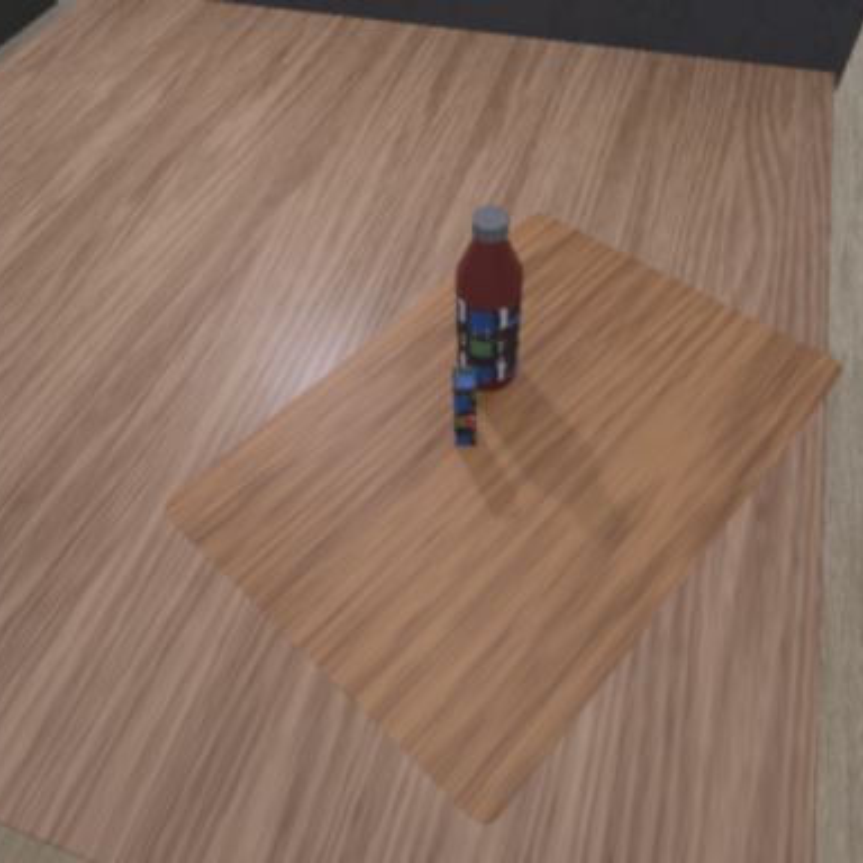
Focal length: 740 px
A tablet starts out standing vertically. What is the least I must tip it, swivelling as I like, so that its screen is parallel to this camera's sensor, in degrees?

54

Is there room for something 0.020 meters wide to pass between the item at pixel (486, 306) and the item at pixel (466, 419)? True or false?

true

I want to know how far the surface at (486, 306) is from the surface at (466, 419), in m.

0.097

